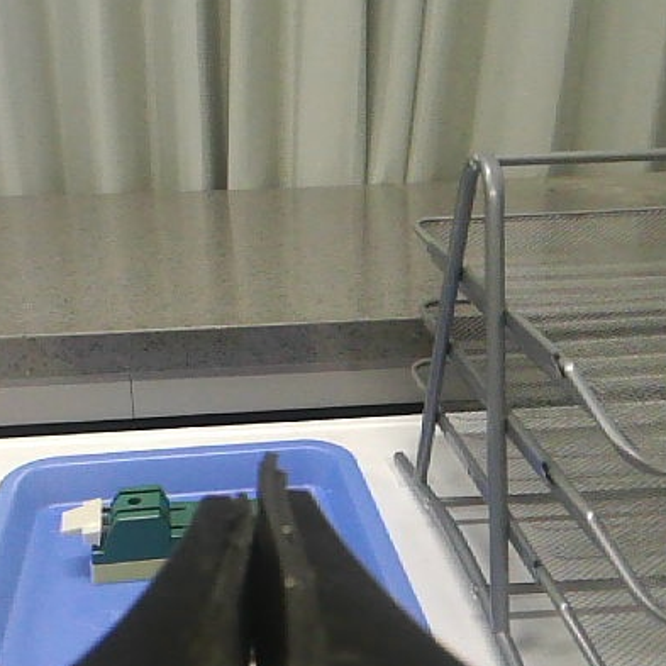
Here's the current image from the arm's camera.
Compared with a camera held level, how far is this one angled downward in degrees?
About 21 degrees.
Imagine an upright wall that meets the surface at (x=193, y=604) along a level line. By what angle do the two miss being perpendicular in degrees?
About 14 degrees.
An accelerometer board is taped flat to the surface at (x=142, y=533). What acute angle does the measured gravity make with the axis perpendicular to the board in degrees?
About 84 degrees.
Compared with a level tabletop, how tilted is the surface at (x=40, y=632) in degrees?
About 1 degree.
